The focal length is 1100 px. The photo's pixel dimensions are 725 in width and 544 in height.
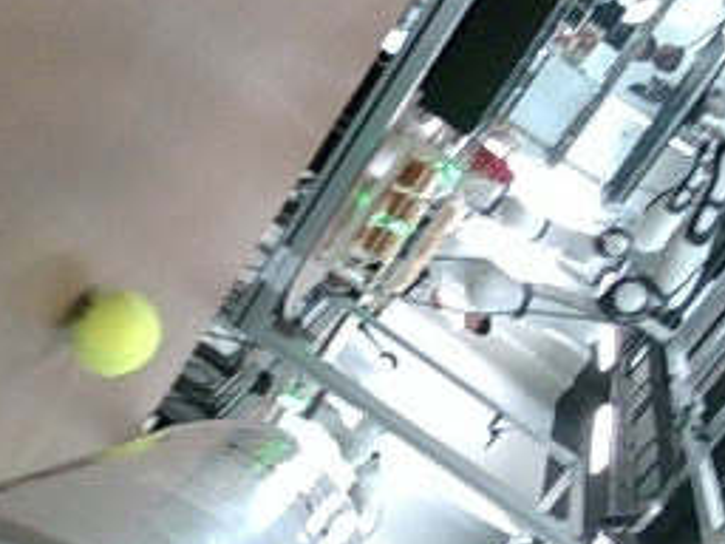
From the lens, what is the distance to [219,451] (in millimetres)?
235

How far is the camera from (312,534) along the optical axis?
0.751 feet

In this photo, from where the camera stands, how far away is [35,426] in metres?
0.955

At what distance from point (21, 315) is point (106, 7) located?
0.841 ft

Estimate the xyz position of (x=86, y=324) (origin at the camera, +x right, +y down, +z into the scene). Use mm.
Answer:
(-211, 41, 832)

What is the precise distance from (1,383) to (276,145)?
48.8cm

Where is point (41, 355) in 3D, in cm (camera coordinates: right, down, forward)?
(-24.8, 6.5, 83.9)

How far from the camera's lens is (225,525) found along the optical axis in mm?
180

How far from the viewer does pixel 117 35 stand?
0.595m

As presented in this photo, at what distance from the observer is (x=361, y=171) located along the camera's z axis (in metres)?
2.018

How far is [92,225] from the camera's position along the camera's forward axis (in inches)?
29.62

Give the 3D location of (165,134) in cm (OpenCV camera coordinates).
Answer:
(-14.0, -9.6, 78.3)

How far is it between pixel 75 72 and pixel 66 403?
515 millimetres

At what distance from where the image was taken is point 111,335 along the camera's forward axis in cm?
82.6

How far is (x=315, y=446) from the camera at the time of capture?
0.299 m

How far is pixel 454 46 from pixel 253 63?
1109 millimetres
